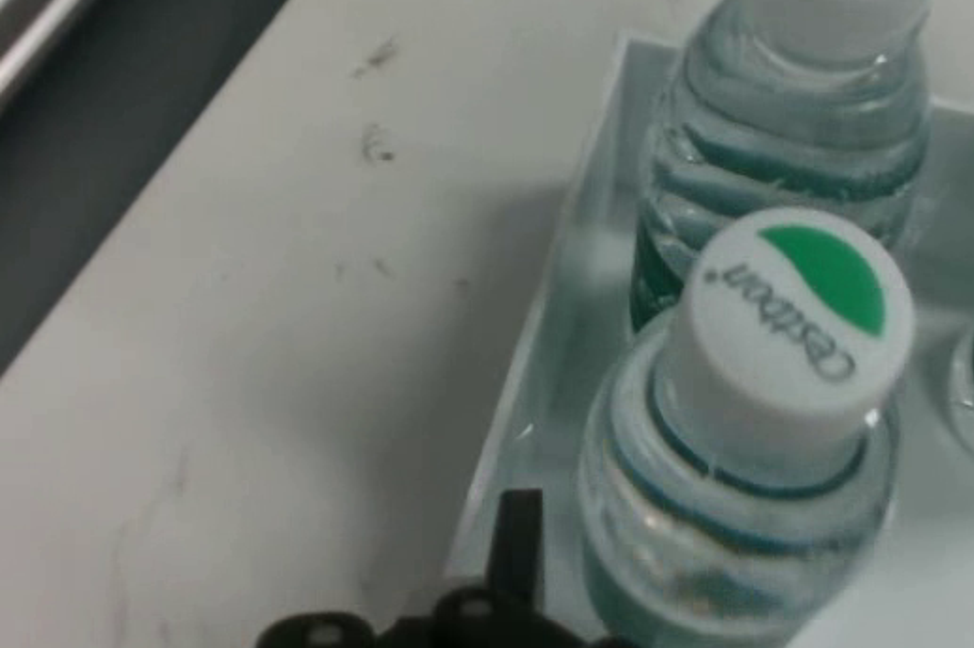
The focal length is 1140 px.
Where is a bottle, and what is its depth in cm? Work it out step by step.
Position in the image: (794, 102)
Endpoints: (668, 85), (928, 115)
Apparent size = √((928 − 668)² + (115 − 85)²) = 262 px
Actual size ≈ 5.1 cm
Distance = focal length × actual size ÷ apparent size = 1140 × 5.1 ÷ 262 = 22.2 cm
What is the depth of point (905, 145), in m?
0.221
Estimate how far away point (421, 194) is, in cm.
37.4
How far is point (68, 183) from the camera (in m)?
0.603
